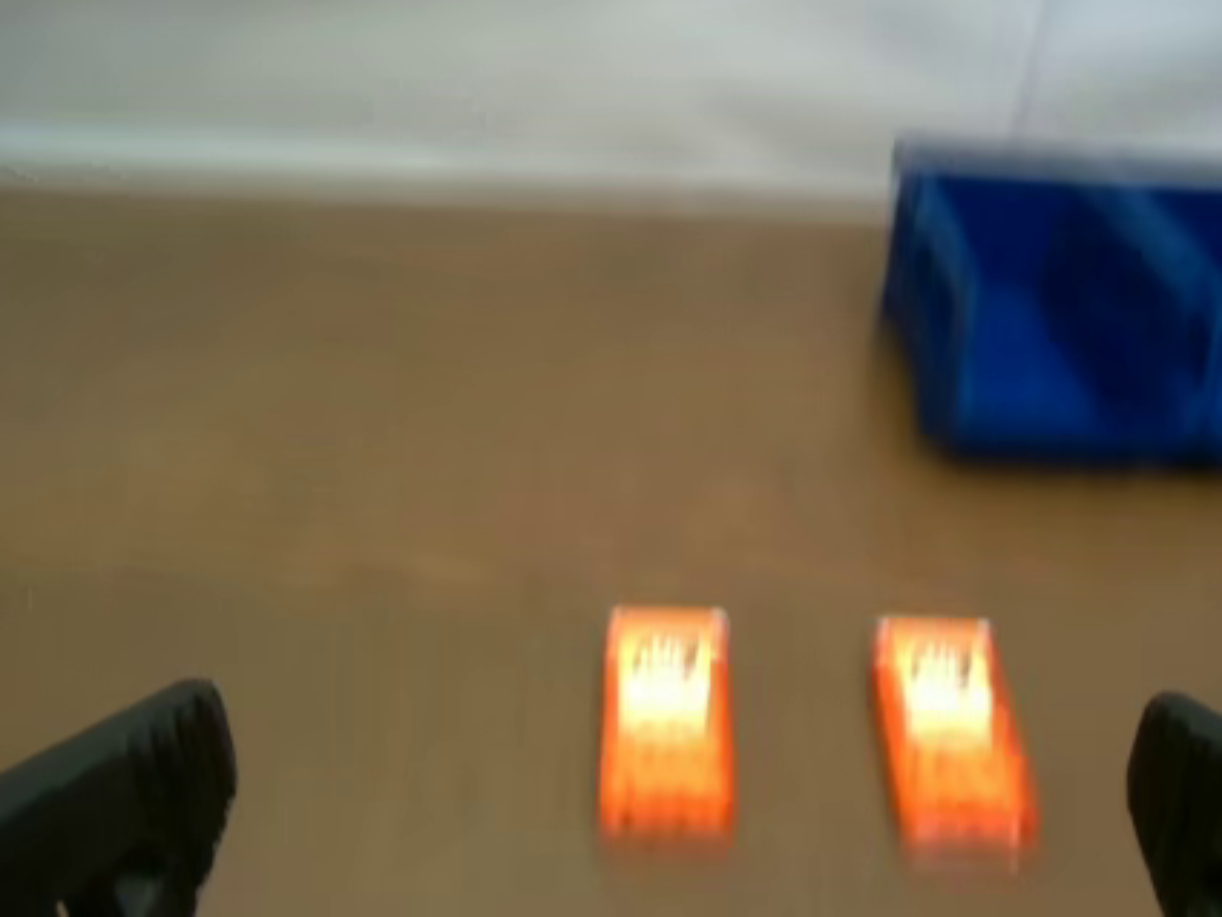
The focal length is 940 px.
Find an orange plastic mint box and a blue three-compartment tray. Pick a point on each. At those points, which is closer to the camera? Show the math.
Orange plastic mint box: at (665, 760), depth ~ 25.6 cm
Blue three-compartment tray: at (1157, 314), depth ~ 37.9 cm
Compare the depths: 25.6 < 37.9
Closer: orange plastic mint box
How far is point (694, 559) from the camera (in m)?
0.34
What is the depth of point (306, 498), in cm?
35.6
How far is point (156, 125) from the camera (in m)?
0.59
